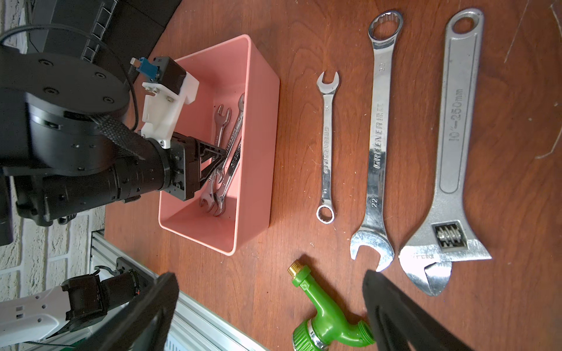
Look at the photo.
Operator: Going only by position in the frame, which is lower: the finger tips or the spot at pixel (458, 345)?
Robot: the spot at pixel (458, 345)
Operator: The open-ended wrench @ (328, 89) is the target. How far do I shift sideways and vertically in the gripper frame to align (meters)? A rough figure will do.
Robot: right: 0.07, then up: 0.07
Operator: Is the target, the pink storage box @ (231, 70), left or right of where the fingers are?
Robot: left
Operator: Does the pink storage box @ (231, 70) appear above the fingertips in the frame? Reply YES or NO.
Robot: YES
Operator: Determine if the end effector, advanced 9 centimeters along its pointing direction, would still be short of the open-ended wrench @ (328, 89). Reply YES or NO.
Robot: YES
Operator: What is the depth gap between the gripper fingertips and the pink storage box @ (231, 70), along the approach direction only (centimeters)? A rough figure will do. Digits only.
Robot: 26
